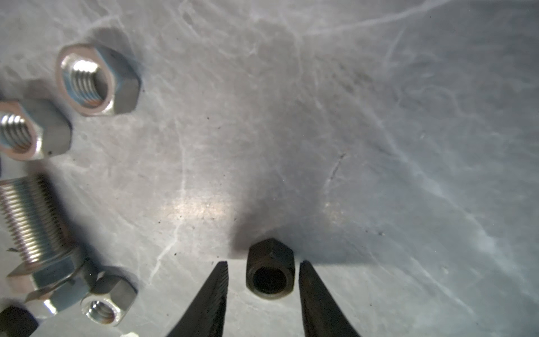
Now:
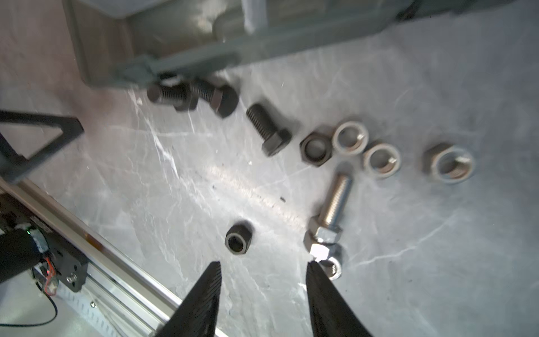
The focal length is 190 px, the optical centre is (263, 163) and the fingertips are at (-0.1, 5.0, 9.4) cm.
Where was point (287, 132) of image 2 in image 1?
out of view
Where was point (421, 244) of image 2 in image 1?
[185, 212]
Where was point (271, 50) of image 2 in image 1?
out of view
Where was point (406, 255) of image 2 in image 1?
[183, 234]
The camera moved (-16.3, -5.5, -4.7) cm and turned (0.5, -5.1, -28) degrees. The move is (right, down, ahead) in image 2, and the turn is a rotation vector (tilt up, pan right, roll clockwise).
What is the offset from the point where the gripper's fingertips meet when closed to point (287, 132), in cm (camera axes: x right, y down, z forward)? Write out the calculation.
In image 1: out of view, so can't triangulate
Estimated depth ≈ 14.8 cm
Right of the camera = (x − centre x) × depth ÷ focal length = (287 − 263) × 14.8 ÷ 190 = 1.9 cm
Down from the camera = (y − centre y) × depth ÷ focal length = (132 − 163) × 14.8 ÷ 190 = -2.4 cm
From the fingertips = (right, down, depth) − fingertips = (1.9, -2.4, 14.8) − (-0.1, 5.0, 9.4) = (2.0, -7.4, 5.4) cm
Between the fingers? no
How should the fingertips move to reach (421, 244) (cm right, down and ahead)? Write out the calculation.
In image 1: (185, 212)
Lens distortion: small
With the camera's turn undone = (185, 212) rotated by (-0.5, 5.1, 28) degrees = (190, 175)
Shift in x = 190 − 421 = -231 px
Pixels from centre = 190 − 263 = -73 px
Depth = (focal length × move right − pixels from centre × move ahead) ÷ shift = (190 × (-16.3) − (-73) × (-4.7)) ÷ (-231) = (-3097 − 343.1) ÷ (-231) = -3440.1 ÷ (-231) = 14.9 cm
Right of the camera ≈ 12.5 cm
Down from the camera ≈ 6.0 cm
From the fingertips = (right, down, depth) − fingertips = (12.5, 6.0, 14.9) − (-0.1, 5.0, 9.4) = (12.6, 1.0, 5.5) cm
Between the fingers? no
